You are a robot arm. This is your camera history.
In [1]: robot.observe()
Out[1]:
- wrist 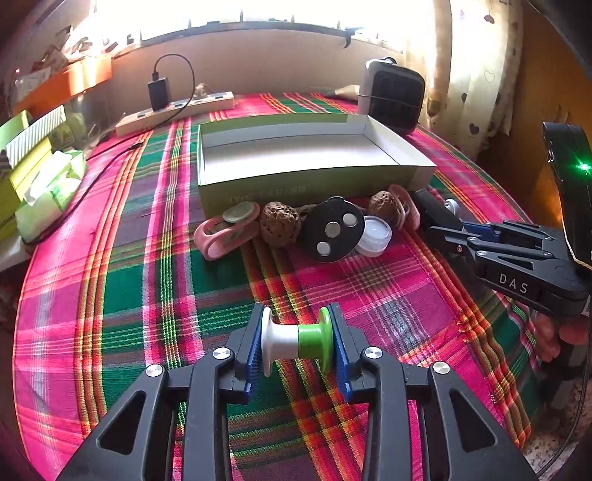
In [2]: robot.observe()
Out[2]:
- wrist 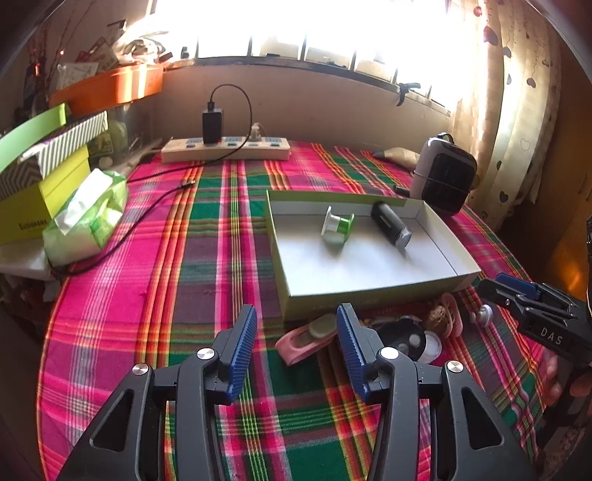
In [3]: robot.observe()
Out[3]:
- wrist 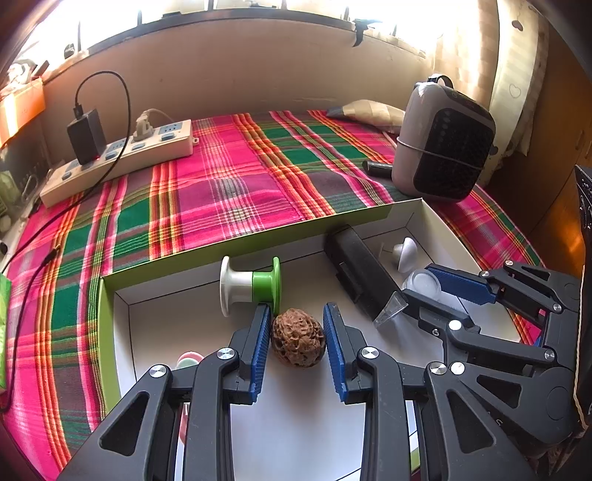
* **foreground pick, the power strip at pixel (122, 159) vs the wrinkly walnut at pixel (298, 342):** The wrinkly walnut.
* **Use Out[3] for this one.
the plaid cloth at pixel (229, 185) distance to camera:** 20.5 centimetres.
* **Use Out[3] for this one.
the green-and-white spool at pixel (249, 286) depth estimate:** 11.6 centimetres.
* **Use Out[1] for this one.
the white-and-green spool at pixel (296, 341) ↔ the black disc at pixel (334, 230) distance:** 7.8 centimetres.
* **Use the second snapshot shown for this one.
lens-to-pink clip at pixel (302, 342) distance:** 14.7 centimetres.
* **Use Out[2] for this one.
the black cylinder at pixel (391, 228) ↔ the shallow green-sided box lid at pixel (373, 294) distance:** 12.0 centimetres.
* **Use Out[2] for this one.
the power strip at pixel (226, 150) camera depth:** 38.0 centimetres.
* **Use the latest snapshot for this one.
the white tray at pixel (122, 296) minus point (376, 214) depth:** -4.5 centimetres.
